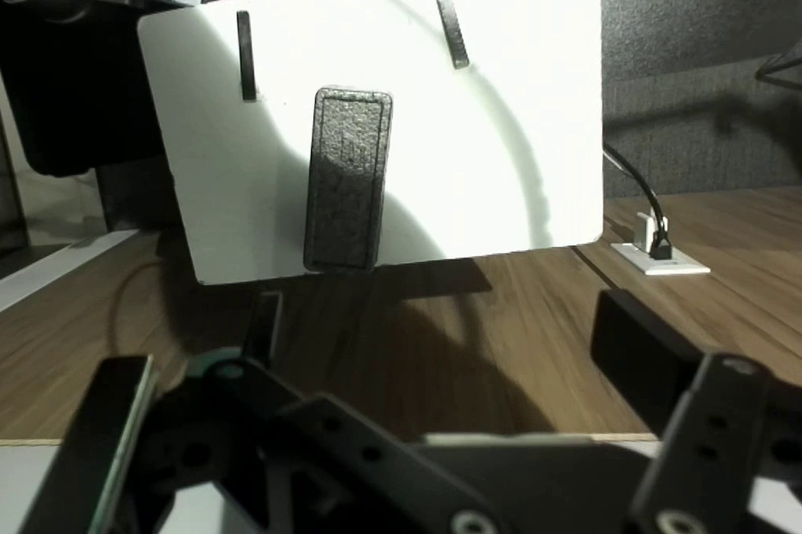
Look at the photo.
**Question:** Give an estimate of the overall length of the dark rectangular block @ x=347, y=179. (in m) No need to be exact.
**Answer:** About 0.12 m.

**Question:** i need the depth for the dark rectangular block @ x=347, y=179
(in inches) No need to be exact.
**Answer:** About 15 in.

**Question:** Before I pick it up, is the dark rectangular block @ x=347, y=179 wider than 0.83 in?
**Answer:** Yes.

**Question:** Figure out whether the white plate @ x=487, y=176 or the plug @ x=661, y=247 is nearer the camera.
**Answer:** The white plate.

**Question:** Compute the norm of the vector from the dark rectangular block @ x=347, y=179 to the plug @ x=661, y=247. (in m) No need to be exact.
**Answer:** About 0.69 m.

